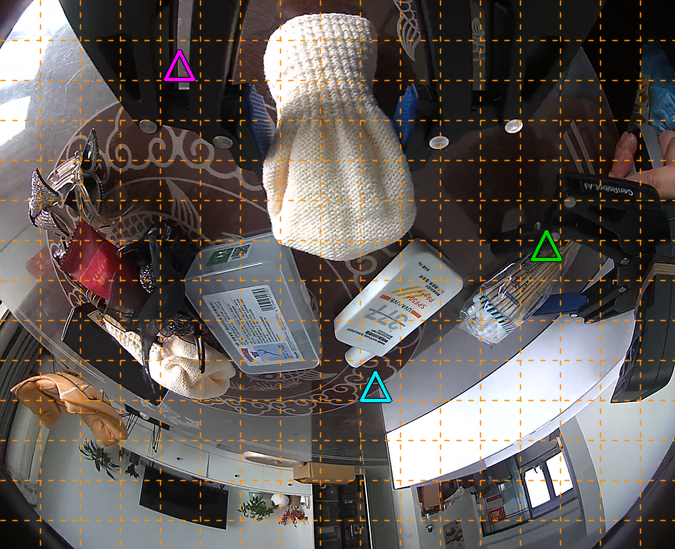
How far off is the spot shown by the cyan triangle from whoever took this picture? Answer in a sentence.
The distance between the lens and the spot shown by the cyan triangle is 0.243 meters.
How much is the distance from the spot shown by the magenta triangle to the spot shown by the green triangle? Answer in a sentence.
In the real scene, the spot shown by the magenta triangle and the spot shown by the green triangle are separated by 0.224 meters, point to point.
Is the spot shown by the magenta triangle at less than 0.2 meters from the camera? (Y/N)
Y
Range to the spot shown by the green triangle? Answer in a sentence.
In camera coordinates, the spot shown by the green triangle has a depth of 0.115 meters.
